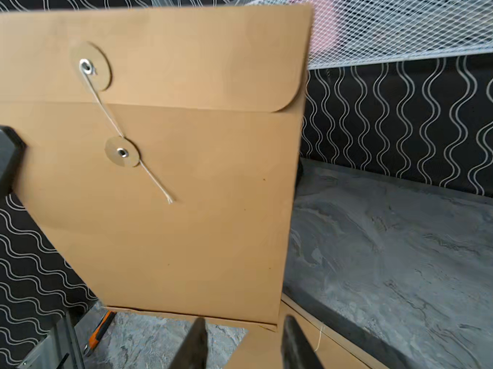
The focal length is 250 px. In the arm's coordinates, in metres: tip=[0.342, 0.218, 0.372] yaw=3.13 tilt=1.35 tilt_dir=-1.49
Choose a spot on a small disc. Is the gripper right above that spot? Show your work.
Small disc: at (120, 151)
Going straight down, the gripper lands: below the picture
Offset right in the picture ≈ -0.074 m
Offset up in the picture ≈ 0.102 m
Picture right, in the arm's axes = (cos(yaw), sin(yaw)) = (cos(3.13), sin(3.13)) = (-1.000, 0.012)
Picture up, in the arm's axes = (-sin(yaw), cos(yaw)) = (-0.012, -1.000)
Move = offset right · picture right + offset up · picture up = -0.074 · (-1.000, 0.012) + 0.102 · (-0.012, -1.000) = (0.073, -0.103) m
Goal = tip + move = (0.342, 0.218) + (0.073, -0.103) = (0.415, 0.115) m
Distance to move = √(0.073² + (-0.103)²) = 0.126 m
Lined up (within 0.02 m)? 0.126 ≥ 0.02, so no
